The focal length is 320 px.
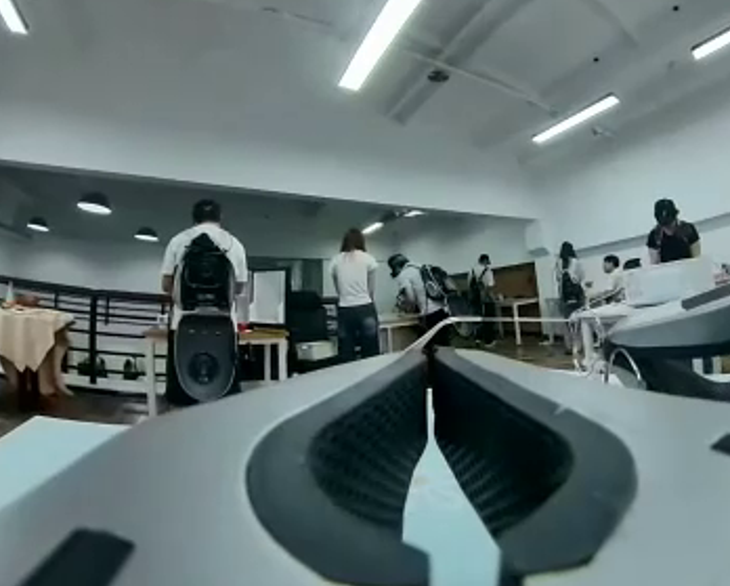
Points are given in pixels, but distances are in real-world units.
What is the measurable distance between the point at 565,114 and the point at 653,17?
1638 millimetres

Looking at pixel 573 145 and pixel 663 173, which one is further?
pixel 573 145

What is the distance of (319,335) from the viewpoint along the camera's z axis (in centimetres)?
311.1

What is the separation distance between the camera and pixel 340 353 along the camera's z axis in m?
2.735

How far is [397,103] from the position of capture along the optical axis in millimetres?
3351

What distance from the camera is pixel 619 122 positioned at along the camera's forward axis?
3074 mm

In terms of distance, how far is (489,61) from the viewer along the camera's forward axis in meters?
2.644

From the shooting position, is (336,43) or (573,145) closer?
(336,43)

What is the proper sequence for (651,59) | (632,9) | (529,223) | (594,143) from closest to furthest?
(632,9)
(651,59)
(594,143)
(529,223)

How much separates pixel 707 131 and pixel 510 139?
9.058ft

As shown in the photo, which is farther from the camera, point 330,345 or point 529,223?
point 529,223

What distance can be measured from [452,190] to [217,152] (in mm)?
2941

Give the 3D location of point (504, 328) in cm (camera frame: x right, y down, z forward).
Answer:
(229.9, 68.3, 513.3)

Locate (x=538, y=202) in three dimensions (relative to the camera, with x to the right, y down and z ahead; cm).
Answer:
(286.4, -139.6, 460.9)

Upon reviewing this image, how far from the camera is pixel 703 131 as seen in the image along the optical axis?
219.8 cm

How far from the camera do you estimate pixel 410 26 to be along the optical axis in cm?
232.5

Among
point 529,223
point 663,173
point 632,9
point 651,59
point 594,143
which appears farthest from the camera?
point 529,223

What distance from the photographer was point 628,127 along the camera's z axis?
3.057 metres

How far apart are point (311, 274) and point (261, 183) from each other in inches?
113.70

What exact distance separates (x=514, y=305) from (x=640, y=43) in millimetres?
3955

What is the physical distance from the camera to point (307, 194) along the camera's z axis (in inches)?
130.94

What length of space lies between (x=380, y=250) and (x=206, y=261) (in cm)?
478.5

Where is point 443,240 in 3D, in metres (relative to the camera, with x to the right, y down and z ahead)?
(1.411, -0.916, 5.576)
